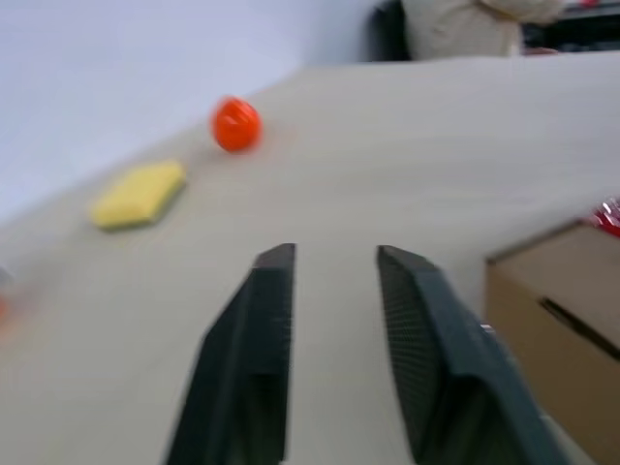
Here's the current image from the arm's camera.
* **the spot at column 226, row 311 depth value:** 0.07 m
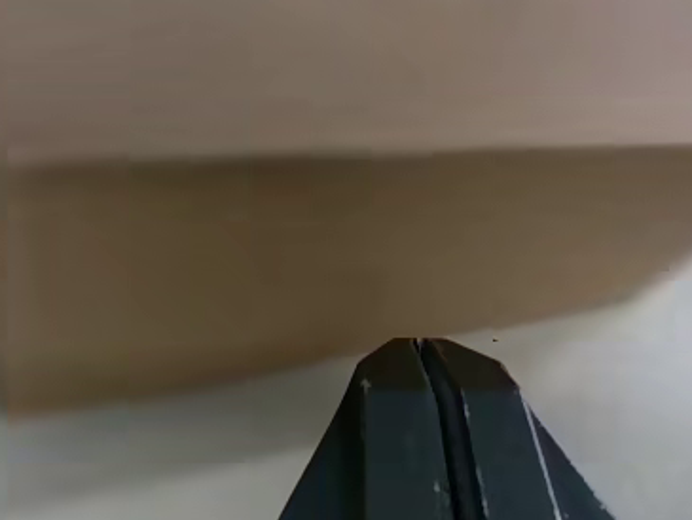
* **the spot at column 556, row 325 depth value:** 0.14 m
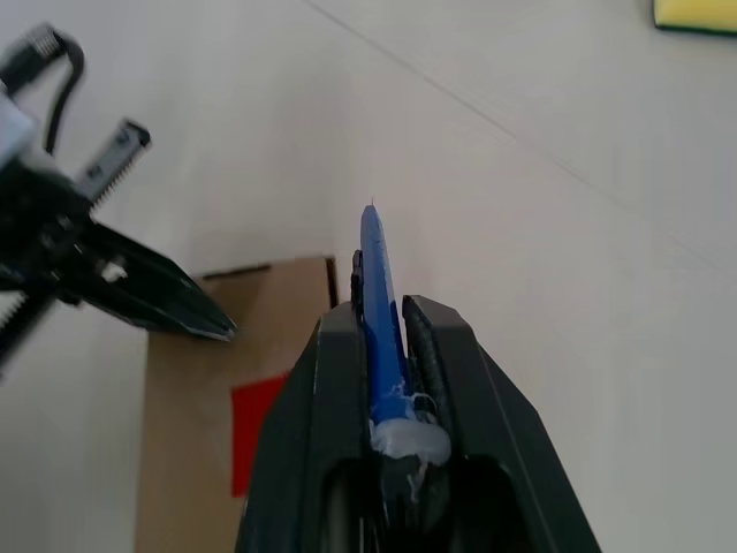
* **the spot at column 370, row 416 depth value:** 0.06 m
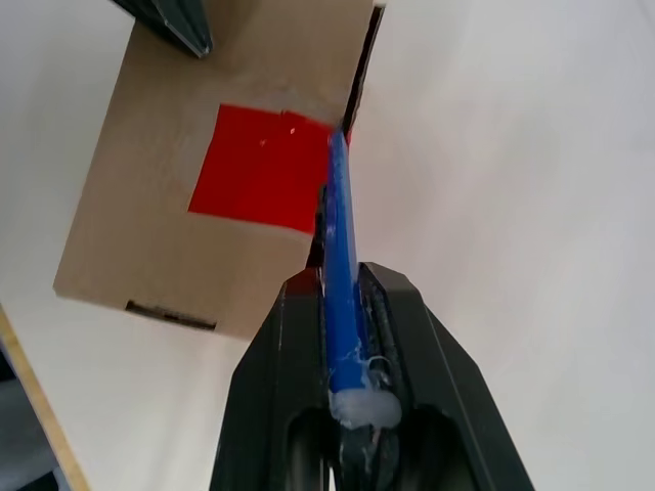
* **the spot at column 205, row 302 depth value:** 0.13 m
